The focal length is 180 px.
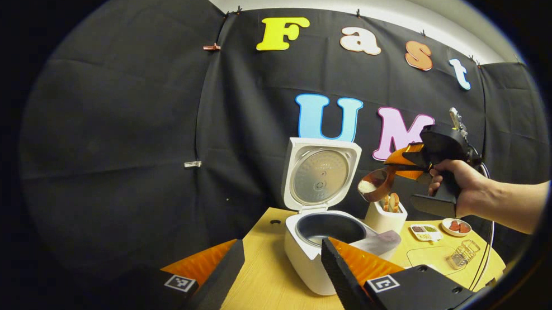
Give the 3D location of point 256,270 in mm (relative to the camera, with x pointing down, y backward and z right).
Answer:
(372, -410, -58)

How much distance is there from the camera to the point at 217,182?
3.048 ft

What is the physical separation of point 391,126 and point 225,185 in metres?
0.940

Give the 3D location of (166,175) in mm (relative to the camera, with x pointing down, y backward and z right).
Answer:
(102, -700, -499)

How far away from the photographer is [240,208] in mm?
951

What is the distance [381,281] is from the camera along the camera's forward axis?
58mm

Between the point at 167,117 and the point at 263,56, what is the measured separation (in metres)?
0.604

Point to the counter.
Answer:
(268, 302)

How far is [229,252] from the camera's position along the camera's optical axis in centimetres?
11.3

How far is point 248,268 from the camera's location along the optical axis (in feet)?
1.355

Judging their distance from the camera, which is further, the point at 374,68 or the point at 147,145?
the point at 374,68

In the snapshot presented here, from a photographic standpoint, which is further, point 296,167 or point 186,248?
point 186,248

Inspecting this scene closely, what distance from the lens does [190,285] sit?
60 mm

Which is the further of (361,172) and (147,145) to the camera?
(361,172)

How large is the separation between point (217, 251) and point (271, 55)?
990 mm

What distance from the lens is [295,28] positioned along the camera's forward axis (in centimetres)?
77.6

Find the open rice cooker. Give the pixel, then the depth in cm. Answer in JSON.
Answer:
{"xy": [330, 229], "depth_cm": 52.5}

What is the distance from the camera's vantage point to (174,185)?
2.456ft

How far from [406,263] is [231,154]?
3.153 feet
